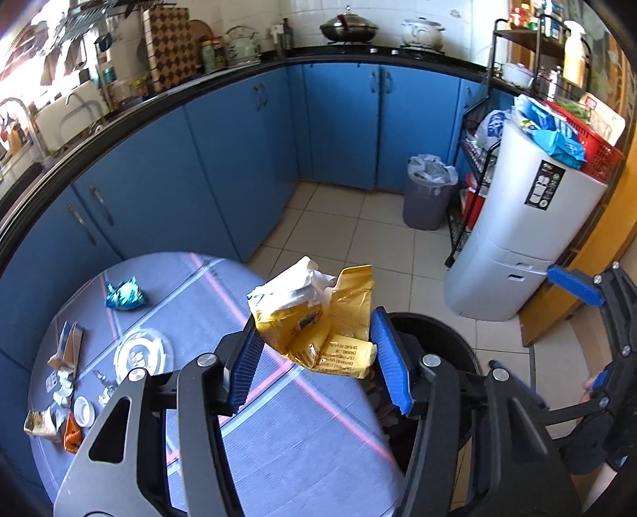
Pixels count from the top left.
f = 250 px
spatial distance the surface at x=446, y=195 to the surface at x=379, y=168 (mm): 420
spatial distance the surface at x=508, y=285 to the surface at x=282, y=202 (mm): 1098
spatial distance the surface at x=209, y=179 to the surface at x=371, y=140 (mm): 827
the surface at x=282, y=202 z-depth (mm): 1251
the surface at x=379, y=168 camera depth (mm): 1256
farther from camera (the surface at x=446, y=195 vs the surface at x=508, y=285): surface at x=446, y=195
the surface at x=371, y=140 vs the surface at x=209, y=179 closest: surface at x=209, y=179
